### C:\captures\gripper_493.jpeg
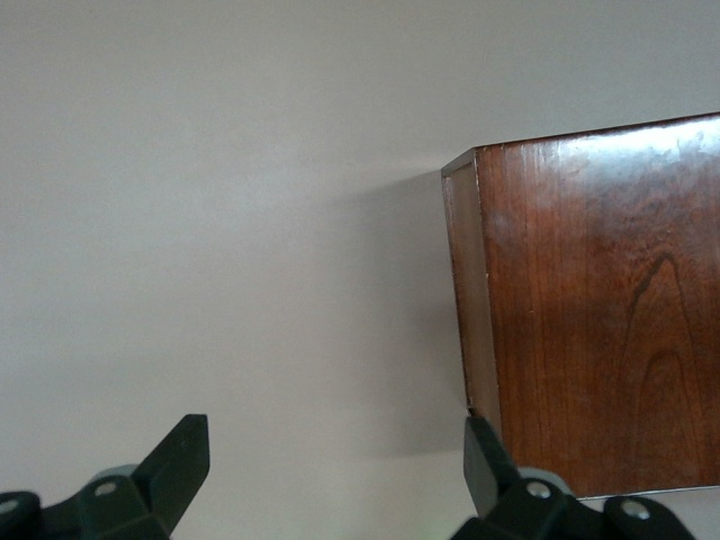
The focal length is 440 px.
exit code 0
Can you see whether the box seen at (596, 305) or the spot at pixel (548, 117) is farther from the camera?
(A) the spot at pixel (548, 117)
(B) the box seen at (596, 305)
A
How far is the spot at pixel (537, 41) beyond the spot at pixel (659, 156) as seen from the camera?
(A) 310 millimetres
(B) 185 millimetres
B
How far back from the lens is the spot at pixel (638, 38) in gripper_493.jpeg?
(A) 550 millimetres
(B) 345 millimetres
A
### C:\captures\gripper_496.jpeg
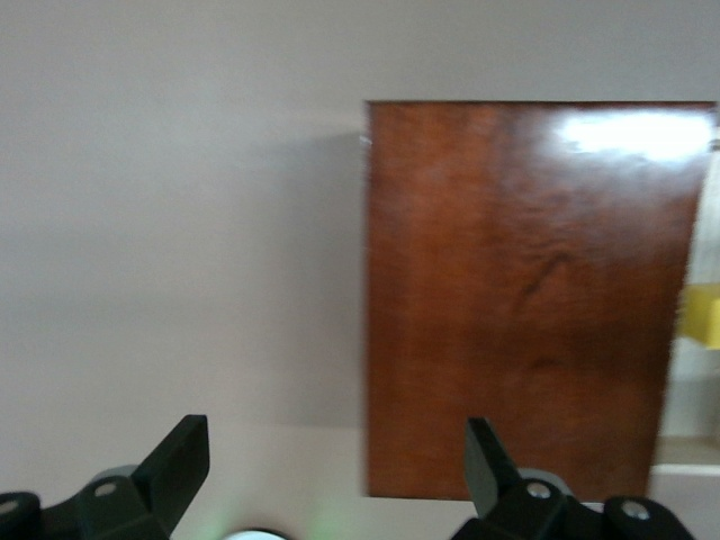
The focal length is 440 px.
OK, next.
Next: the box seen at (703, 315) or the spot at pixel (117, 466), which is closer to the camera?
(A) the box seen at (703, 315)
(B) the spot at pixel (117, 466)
A
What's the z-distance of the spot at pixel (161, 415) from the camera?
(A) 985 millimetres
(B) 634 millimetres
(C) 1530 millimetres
B
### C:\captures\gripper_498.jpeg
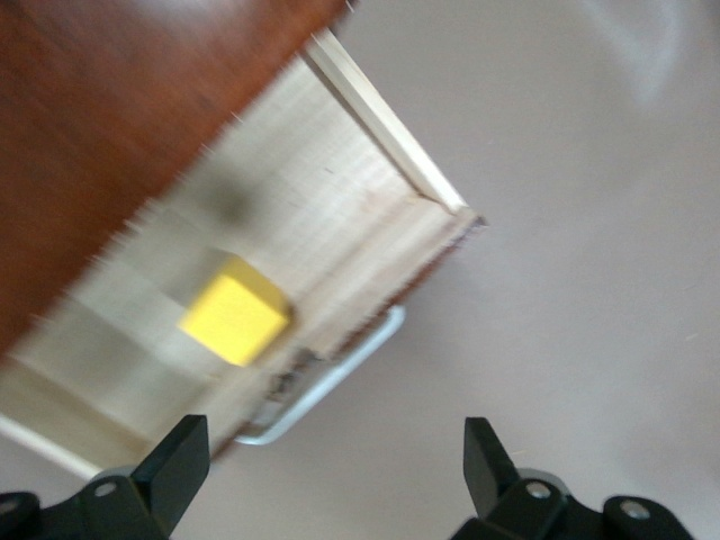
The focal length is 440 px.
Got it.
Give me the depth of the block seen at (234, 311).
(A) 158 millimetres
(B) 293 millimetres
B
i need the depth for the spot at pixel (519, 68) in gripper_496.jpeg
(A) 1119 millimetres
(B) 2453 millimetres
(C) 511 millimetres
C
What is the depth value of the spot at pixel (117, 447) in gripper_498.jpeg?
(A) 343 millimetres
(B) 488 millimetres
A
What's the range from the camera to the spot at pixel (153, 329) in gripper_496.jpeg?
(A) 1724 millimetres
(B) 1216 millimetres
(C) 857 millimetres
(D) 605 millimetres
D
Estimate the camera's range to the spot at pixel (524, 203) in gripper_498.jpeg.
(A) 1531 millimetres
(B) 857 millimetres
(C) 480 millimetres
C
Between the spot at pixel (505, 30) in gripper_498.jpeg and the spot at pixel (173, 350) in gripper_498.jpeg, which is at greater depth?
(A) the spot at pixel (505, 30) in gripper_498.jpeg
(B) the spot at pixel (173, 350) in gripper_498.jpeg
A
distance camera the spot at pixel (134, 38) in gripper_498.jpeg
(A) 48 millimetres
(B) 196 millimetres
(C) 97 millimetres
B
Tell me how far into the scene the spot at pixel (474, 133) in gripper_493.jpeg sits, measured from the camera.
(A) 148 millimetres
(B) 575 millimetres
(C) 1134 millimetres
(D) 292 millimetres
B
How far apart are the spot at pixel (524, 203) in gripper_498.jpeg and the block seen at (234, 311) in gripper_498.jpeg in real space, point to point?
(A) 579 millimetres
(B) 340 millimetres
B
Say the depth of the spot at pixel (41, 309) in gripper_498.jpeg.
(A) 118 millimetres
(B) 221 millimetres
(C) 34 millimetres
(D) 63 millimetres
B
